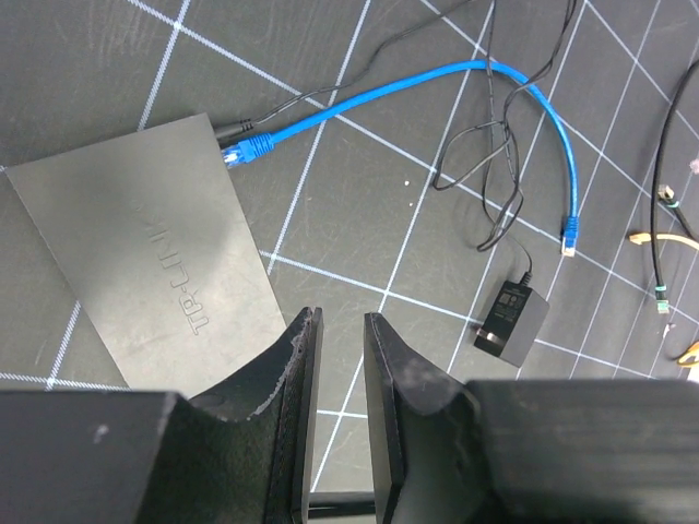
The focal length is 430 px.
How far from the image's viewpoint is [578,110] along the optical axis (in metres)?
0.430

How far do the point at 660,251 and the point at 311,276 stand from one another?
0.519 meters

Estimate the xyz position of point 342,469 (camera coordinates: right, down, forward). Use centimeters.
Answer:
(-0.7, 17.9, 37.2)

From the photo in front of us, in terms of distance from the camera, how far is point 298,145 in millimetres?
292

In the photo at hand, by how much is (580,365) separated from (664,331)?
8.23 inches

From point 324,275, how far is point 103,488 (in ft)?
0.965

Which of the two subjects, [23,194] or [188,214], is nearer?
[23,194]

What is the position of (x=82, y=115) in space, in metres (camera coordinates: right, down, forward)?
(-0.144, -0.080, 0.228)

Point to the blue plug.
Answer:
[247,151]

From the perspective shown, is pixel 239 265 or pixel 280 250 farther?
pixel 280 250

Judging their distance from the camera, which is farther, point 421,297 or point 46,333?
point 421,297

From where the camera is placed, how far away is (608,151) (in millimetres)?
471

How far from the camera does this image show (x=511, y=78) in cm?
37.6

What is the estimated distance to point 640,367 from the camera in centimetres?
61.3

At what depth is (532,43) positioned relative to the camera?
1.248ft

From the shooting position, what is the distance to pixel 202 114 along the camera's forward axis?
235 millimetres

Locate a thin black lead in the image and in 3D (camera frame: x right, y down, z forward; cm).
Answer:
(236, 128), at (-6.8, -8.1, 25.3)

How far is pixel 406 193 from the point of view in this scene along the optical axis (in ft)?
1.134

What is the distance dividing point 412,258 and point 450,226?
47 mm
